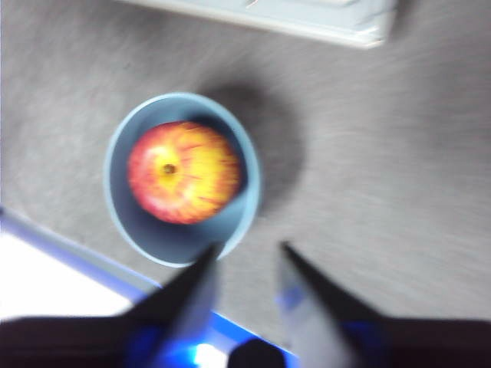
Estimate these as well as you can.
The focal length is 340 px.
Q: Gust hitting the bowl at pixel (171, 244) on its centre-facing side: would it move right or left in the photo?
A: left
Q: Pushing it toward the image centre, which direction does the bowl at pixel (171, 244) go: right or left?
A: right
